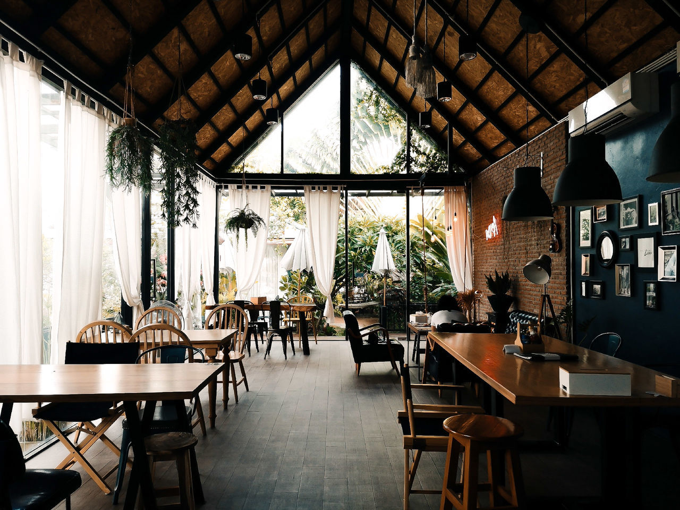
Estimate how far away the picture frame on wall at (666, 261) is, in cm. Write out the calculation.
Opposite edges: (668, 246), (667, 281)
True span ≈ 31.0 cm
Span in pixels = √((668 − 667)² + (281 − 246)²) = 35 px
Focal length ≈ 470 px
Depth = focal length × true span ÷ span in pixels = 470 × 31.0 ÷ 35 = 416.3 cm
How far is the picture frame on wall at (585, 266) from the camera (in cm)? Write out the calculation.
Opposite edges: (585, 253), (585, 276)
True span ≈ 25.9 cm
Span in pixels = 276 − 253 = 23 px
Depth = focal length × true span ÷ span in pixels = 470 × 25.9 ÷ 23 = 529.3 cm
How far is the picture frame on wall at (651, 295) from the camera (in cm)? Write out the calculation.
Opposite edges: (651, 281), (651, 310)
True span ≈ 26.9 cm
Span in pixels = 310 − 281 = 29 px
Depth = focal length × true span ÷ span in pixels = 470 × 26.9 ÷ 29 = 436.0 cm
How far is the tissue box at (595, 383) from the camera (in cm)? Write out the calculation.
Opposite edges: (558, 380), (631, 384)
True span ≈ 35.9 cm
Span in pixels = √((631 − 558)² + (384 − 380)²) = 73 px
Depth = focal length × true span ÷ span in pixels = 470 × 35.9 ÷ 73 = 231.1 cm
